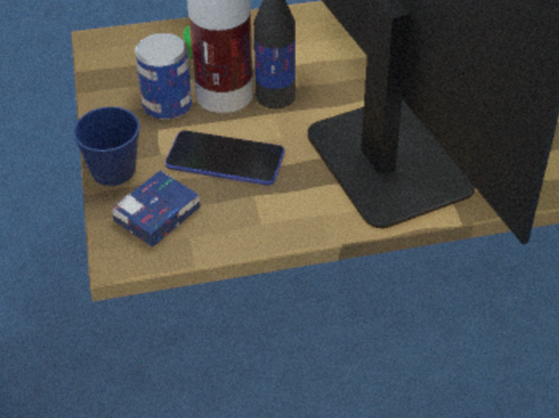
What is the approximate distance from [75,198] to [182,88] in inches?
42.73

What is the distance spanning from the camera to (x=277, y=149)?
1.418 metres

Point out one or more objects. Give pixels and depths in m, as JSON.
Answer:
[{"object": "box", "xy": [155, 208], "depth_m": 1.320}, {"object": "cup", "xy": [104, 136], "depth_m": 1.400}, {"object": "phone", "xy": [225, 157], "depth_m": 1.409}, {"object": "monitor", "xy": [435, 8], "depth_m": 1.128}]

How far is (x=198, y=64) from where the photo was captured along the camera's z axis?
56.38 inches

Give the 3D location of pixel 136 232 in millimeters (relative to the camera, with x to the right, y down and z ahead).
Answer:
(-185, 29, 1314)

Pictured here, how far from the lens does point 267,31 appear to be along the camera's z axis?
1.384m

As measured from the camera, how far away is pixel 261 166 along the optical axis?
1.395m

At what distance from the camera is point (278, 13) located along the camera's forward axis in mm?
1371

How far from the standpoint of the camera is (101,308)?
223.5 cm

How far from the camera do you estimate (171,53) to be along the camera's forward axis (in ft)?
4.611

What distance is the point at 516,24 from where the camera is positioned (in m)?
0.982

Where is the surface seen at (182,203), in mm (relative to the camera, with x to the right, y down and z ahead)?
(-127, -8, 1326)

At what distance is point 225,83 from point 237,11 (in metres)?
0.124

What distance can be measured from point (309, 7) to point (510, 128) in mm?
678
